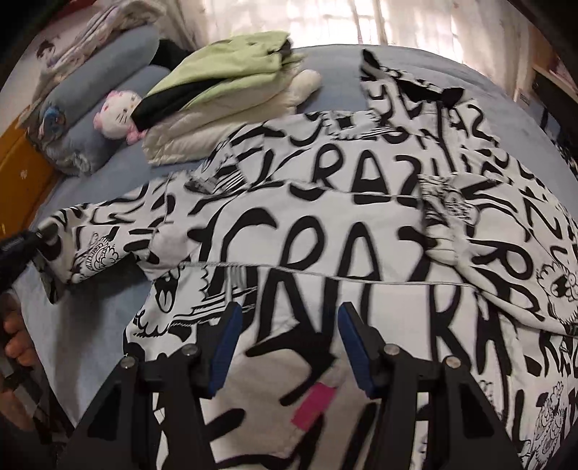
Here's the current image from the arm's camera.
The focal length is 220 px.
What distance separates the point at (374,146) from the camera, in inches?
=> Looks like 10.2 in.
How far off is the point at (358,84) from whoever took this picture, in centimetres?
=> It's about 37.6 cm away.
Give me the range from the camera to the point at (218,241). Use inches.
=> 8.4 in.
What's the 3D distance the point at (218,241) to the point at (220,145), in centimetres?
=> Somewhere around 16.2 cm.
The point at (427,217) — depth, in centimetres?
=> 17.7 cm or so.
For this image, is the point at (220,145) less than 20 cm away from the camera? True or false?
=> false
